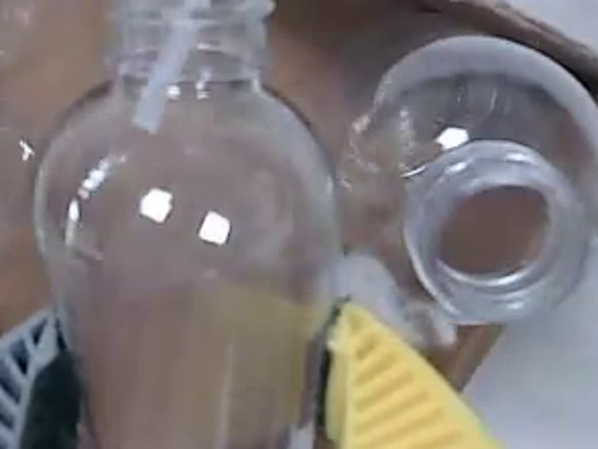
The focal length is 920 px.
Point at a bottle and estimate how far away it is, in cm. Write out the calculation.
Location: (188, 236)
Endpoints: (60, 316), (326, 316)
Span in pixels = 326 - 60 = 266 px
True span ≈ 3.6 cm
Depth = focal length × true span / span in pixels = 920 × 3.6 / 266 = 12.5 cm
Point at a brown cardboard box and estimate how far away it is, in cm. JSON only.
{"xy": [346, 3], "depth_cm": 20.2}
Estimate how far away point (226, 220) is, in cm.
11.6
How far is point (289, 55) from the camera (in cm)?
21.0
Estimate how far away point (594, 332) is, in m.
0.218
